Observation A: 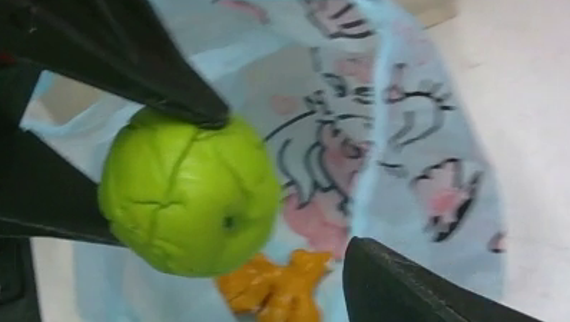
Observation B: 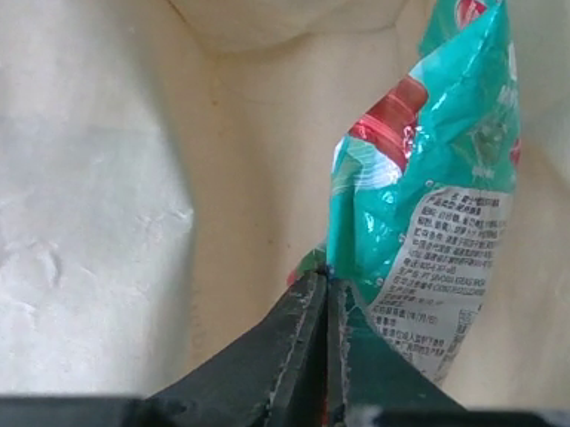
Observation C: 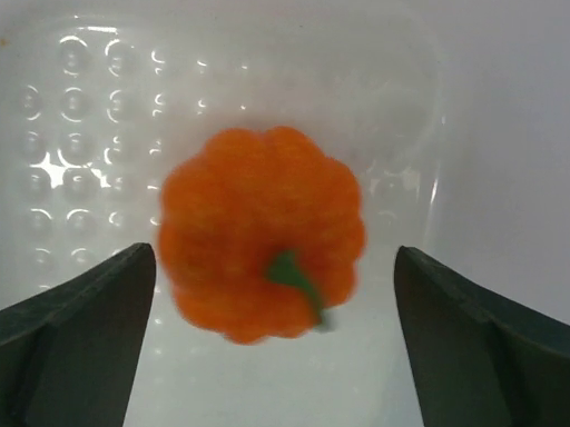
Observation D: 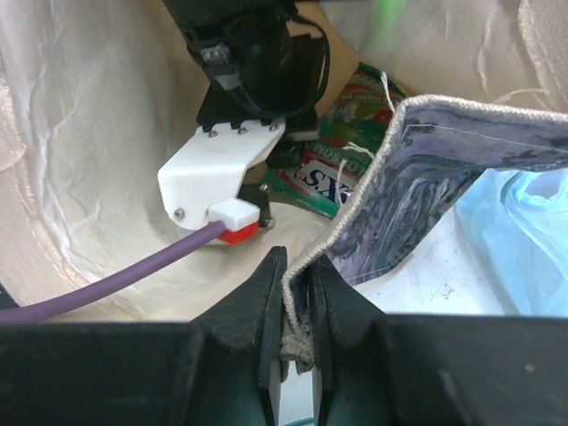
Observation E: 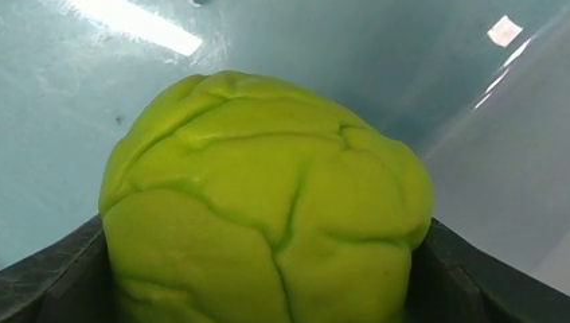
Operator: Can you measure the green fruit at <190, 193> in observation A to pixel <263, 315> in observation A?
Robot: 28.0 centimeters
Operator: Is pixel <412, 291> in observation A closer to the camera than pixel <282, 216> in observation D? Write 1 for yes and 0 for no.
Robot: 1
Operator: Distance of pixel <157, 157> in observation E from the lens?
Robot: 10.8 centimeters
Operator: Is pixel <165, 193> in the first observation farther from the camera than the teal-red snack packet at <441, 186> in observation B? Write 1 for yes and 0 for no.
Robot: 1
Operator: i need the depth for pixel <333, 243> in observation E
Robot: 10.3 centimeters
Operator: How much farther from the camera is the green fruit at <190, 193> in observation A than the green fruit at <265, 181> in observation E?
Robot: 10.5 centimeters
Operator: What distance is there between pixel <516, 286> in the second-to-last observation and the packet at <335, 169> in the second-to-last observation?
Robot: 24.9 centimeters
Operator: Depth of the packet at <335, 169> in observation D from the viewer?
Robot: 34.6 centimeters
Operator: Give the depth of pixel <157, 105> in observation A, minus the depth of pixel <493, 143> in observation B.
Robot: 6.0 centimeters
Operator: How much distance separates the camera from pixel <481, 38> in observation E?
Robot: 20.1 centimeters
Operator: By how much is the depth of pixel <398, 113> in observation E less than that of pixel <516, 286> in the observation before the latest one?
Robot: 19.4 centimeters
